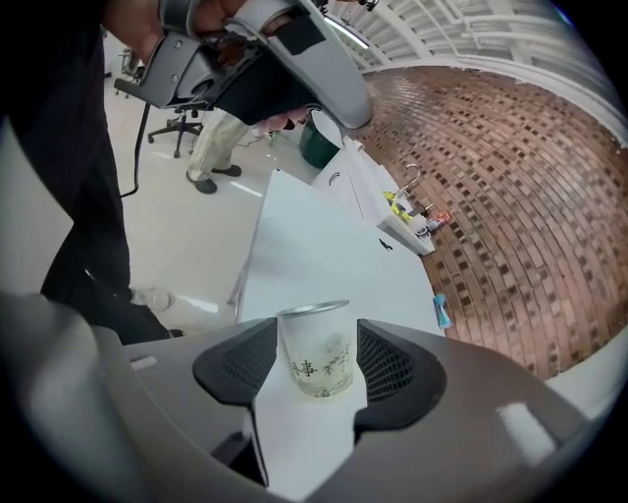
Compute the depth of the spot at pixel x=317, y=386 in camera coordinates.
4.3 inches
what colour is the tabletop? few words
White
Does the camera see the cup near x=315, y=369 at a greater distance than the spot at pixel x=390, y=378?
yes
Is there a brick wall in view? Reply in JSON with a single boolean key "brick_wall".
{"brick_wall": true}
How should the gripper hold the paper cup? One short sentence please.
Squeeze it gently so the thin wall doesn't crumple.
